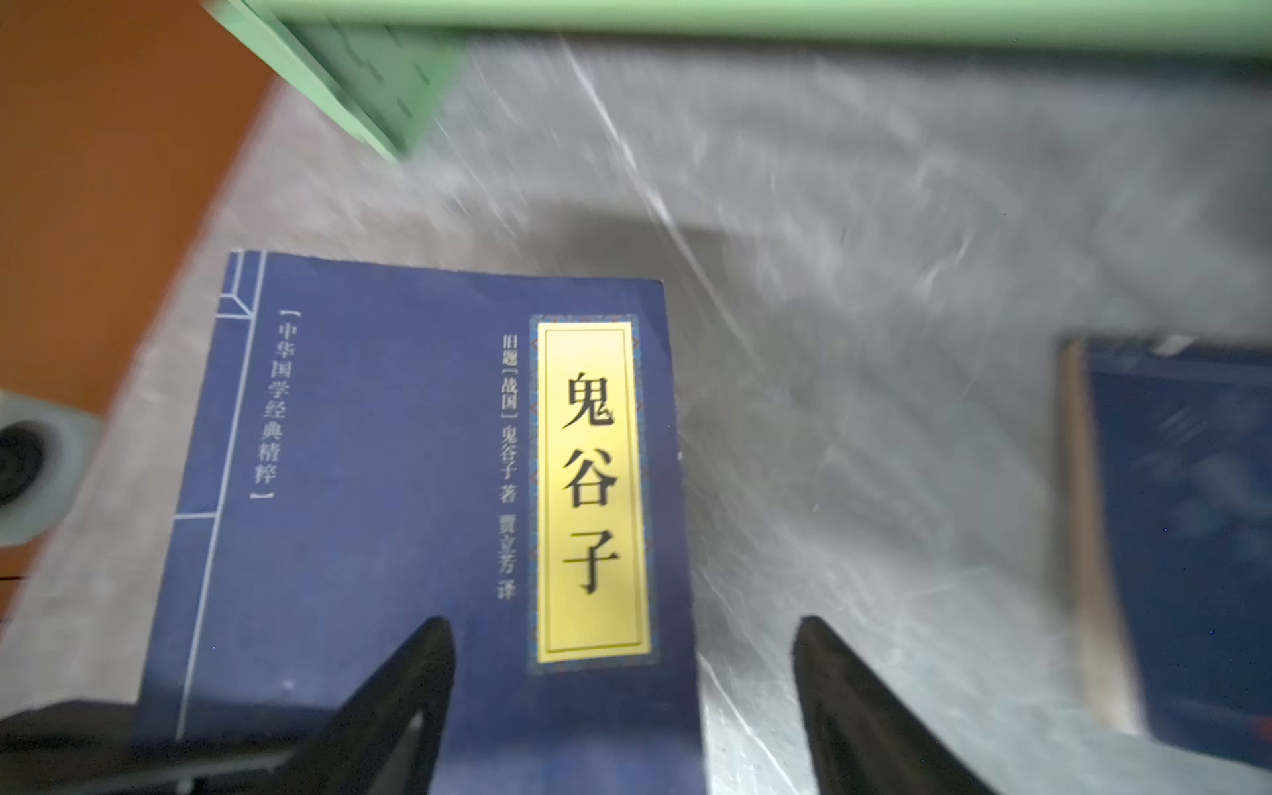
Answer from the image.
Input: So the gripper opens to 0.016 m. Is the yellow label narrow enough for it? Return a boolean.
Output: False
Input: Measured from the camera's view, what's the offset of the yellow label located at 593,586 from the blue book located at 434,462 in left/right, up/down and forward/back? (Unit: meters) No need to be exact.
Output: Right by 0.04 m, then down by 0.03 m, then back by 0.00 m.
